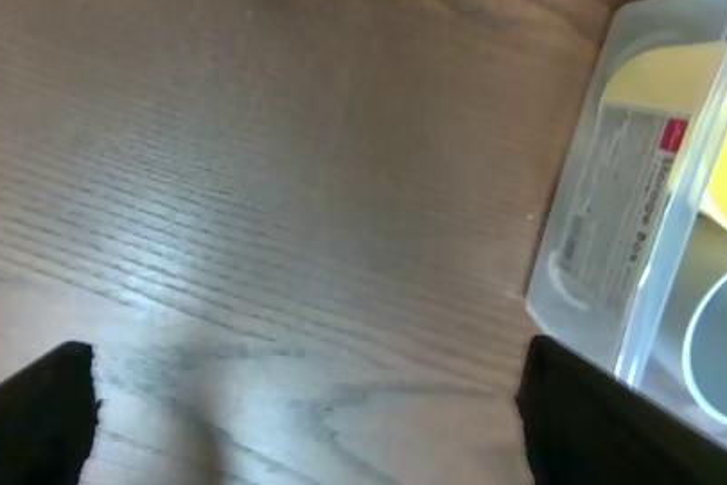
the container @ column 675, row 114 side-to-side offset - Right 13.7 cm.
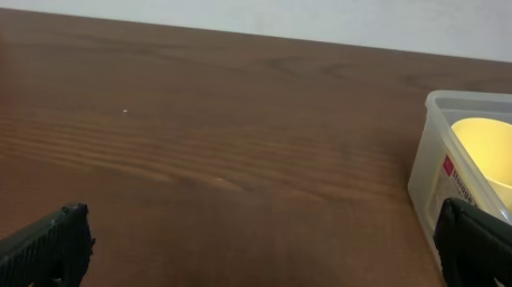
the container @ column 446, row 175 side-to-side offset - Right 13.1 cm.
